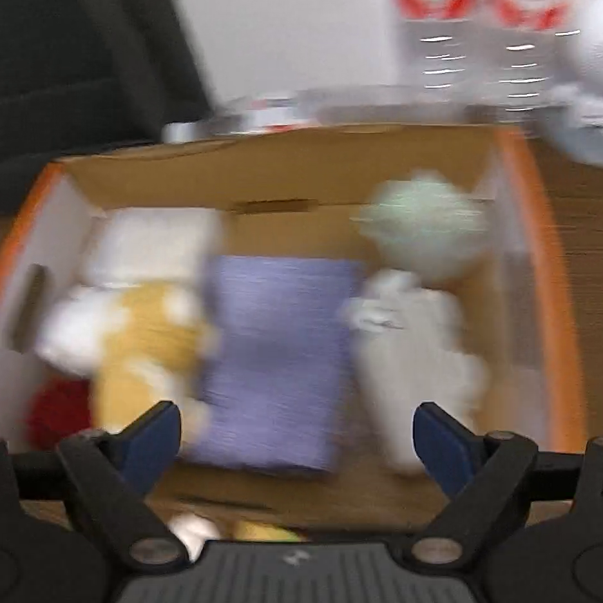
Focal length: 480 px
How far is the cloth at pixel (277, 377) from me, looking through this camera in mm? Tell me briefly.
Around 272 mm.
Quick check: the cloth at pixel (277, 377) wider than 200 mm?
No
